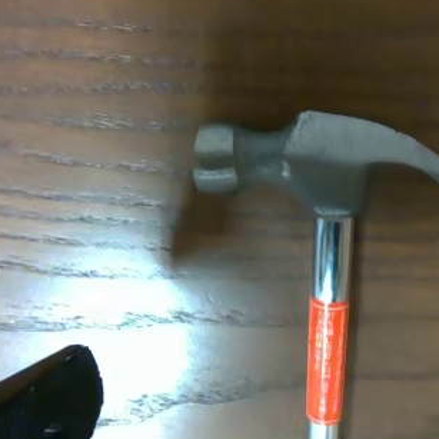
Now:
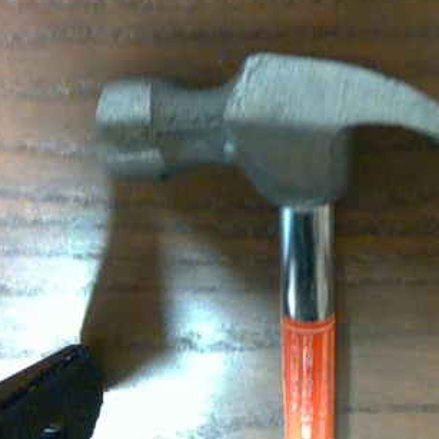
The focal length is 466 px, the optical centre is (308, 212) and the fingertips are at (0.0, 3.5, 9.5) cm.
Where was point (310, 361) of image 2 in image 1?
[331, 333]
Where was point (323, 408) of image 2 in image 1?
[338, 370]
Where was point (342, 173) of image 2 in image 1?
[362, 196]
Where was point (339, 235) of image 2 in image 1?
[356, 240]
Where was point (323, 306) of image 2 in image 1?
[343, 292]
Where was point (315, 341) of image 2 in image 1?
[335, 317]
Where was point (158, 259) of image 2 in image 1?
[214, 253]
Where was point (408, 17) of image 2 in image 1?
[413, 87]
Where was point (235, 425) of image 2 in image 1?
[264, 386]
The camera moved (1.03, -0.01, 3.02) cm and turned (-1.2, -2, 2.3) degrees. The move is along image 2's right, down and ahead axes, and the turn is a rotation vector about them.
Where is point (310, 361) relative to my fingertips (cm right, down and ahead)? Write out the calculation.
Match in image 1: (331, 333)
Lens distortion: small
Corrected for the turn = (331, 333) rotated by (1.2, 2, -2.3) degrees = (352, 322)
Disparity in x = 352 − 310 = 42 px
Pixels from centre = 352 − 308 = 44 px
Depth = (focal length × move right − pixels from centre × move ahead) ÷ disparity = (466 × 1.03 − 44 × 3.02) ÷ 42 = (479.98 − 132.88) ÷ 42 = 347.1 ÷ 42 = 8.3 cm
Right of the camera = (x − centre x) × depth ÷ focal length = (310 − 308) × 8.3 ÷ 466 = 0.0 cm
Down from the camera = (y − centre y) × depth ÷ focal length = (361 − 212) × 8.3 ÷ 466 = 2.7 cm
Offset = (right, down, depth) − fingertips = (0.0, 2.7, 8.3) − (0.0, 3.5, 9.5) = (0.0, -0.8, -1.2) cm
Would closing now pinch that exact spot? maybe
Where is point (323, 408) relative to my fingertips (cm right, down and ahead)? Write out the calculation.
Match in image 1: (338, 370)
Lens distortion: small
Corrected for the turn = (338, 370) rotated by (1.2, 2, -2.3) degrees = (360, 358)
Disparity in y = 358 − 408 = -50 px
Pixels from centre = 358 − 212 = 146 px
Depth = (focal length × move down − pixels from centre × move ahead) ÷ disparity = (466 × (-0.01) − 146 × 3.02) ÷ (-50) = (-4.66 − 440.92) ÷ (-50) = -445.58 ÷ (-50) = 8.9 cm
Right of the camera = (x − centre x) × depth ÷ focal length = (323 − 308) × 8.9 ÷ 466 = 0.3 cm
Down from the camera = (y − centre y) × depth ÷ focal length = (408 − 212) × 8.9 ÷ 466 = 3.7 cm
Offset = (right, down, depth) − fingertips = (0.3, 3.7, 8.9) − (0.0, 3.5, 9.5) = (0.3, 0.2, -0.6) cm
Would closing now pinch that exact spot? yes
